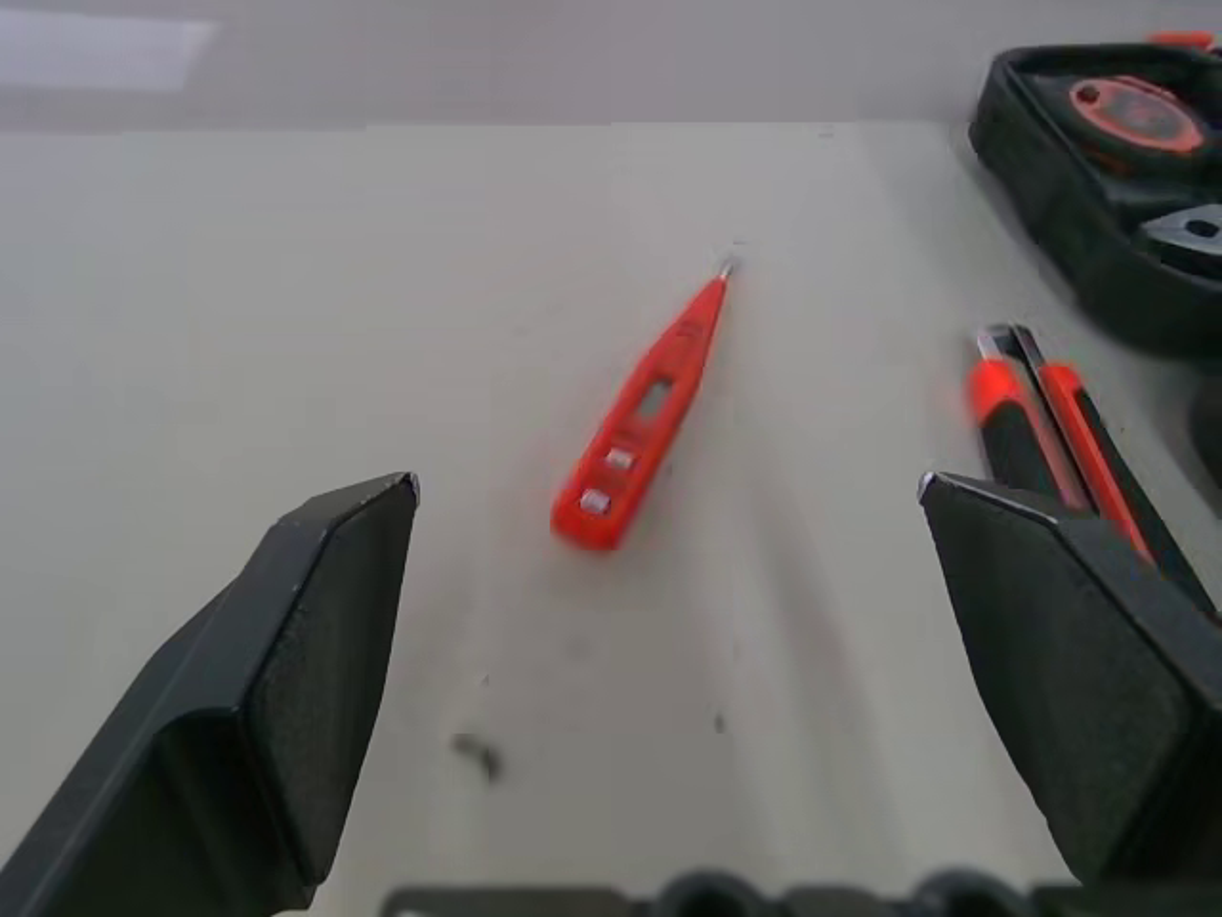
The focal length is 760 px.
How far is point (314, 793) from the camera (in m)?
0.069
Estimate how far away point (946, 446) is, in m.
0.205
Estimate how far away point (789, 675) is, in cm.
16.5
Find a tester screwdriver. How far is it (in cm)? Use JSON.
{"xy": [644, 419], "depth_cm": 19.5}
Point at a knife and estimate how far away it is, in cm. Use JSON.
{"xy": [1041, 430], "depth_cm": 19.7}
